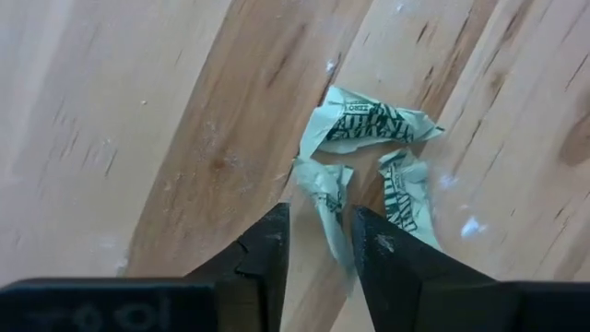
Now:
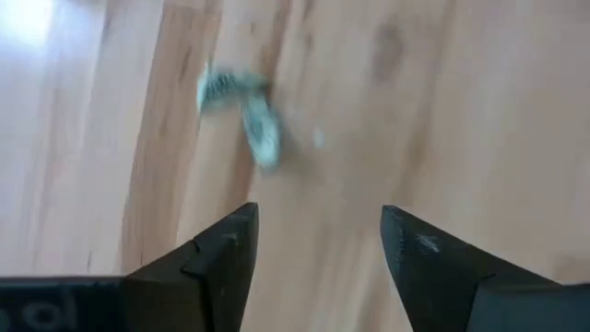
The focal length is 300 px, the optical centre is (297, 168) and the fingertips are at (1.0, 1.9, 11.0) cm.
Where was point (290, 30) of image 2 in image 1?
[475, 57]
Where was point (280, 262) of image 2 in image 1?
out of view
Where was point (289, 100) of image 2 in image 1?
[449, 161]
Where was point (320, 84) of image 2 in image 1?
[496, 150]
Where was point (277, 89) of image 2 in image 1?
[436, 143]
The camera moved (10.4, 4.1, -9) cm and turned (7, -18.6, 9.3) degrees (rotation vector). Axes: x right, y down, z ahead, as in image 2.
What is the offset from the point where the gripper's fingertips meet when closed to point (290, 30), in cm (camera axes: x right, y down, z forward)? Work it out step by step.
Match in image 1: (475, 57)
Lens distortion: small
Corrected for the turn = (475, 57) rotated by (-7, 18.6, -9.3) degrees = (604, 30)
Disparity in x = 604 - 290 = 314 px
Pixels from centre = 604 - 297 = 307 px
Depth = (focal length * move right - pixels from centre * move ahead) / disparity = (300 * 10.4 - 307 * (-9)) / 314 = (3120 - (-2763)) / 314 = 5883 / 314 = 18.7 cm
Right of the camera = (x - centre x) * depth / focal length = (290 - 297) * 18.7 / 300 = -0.4 cm
Down from the camera = (y - centre y) * depth / focal length = (30 - 168) * 18.7 / 300 = -8.6 cm
From the fingertips = (right, down, depth) - fingertips = (-0.4, -8.6, 18.7) - (1.0, 1.9, 11.0) = (-1.4, -10.5, 7.7) cm
Is that point where the fingertips would close? no
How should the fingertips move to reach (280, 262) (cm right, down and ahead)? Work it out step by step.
Match in image 1: out of view, so can't triangulate
Depth by eye: about 19.2 cm
Right of the camera = (x - centre x) * depth / focal length = (280 - 297) * 19.2 / 300 = -1.1 cm
Down from the camera = (y - centre y) * depth / focal length = (262 - 168) * 19.2 / 300 = 6.0 cm
From the fingertips = (right, down, depth) - fingertips = (-1.1, 6.0, 19.2) - (1.0, 1.9, 11.0) = (-2.1, 4.1, 8.2) cm
Is that point where the fingertips would close? no
